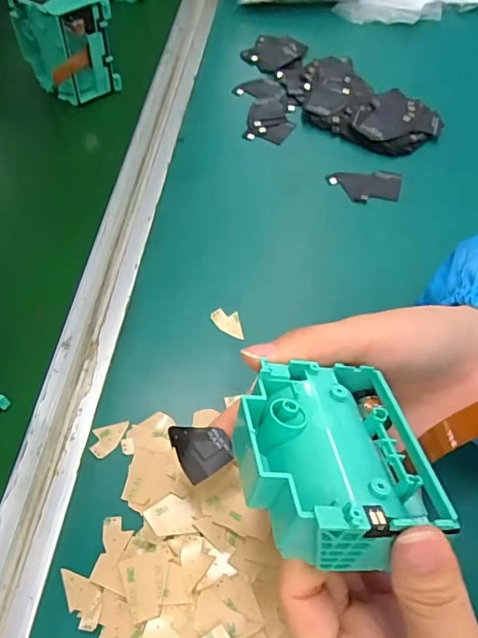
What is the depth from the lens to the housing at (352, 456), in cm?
18.4
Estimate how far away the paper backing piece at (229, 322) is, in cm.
31.5
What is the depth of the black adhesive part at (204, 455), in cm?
24.0
